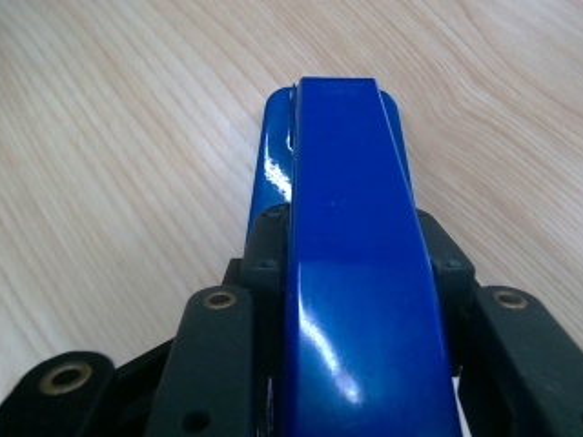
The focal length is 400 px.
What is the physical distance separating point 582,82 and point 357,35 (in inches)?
3.76

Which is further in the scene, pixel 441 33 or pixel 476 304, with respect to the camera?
pixel 441 33

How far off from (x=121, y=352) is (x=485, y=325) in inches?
3.99

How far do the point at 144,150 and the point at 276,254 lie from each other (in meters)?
0.091

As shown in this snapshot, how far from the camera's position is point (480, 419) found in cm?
6.6

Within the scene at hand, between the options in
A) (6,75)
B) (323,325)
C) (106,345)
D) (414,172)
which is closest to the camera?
(323,325)

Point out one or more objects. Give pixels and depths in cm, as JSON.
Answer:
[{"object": "stapler", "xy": [352, 226], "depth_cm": 7.7}]

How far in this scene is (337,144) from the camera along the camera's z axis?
0.303ft

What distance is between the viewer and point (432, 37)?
170mm

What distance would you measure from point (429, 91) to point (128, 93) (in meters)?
0.120

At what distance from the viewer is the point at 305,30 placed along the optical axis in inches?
6.80

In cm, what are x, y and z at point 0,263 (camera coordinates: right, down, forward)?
(-9.4, 1.4, 13.2)

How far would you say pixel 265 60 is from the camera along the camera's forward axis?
6.51 inches

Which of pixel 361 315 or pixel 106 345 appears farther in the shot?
pixel 106 345

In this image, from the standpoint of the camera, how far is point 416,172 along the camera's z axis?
0.466 ft

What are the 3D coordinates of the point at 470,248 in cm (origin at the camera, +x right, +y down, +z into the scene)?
(6.0, 1.0, 12.9)

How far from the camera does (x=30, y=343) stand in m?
0.121

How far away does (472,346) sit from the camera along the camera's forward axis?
2.75 inches
